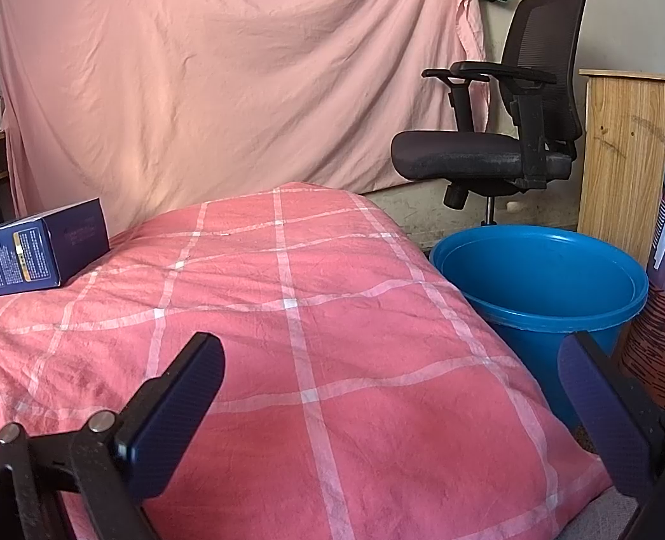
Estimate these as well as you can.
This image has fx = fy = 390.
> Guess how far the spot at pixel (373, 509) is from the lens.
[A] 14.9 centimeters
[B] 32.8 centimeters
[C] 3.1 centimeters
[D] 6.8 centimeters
A
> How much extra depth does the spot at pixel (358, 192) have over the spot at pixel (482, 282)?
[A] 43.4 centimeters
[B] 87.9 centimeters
B
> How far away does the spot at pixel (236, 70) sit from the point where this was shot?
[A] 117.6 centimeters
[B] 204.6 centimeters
A
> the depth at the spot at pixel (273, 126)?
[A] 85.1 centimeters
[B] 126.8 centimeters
B
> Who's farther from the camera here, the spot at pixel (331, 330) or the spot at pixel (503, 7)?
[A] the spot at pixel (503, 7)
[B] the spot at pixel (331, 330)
A
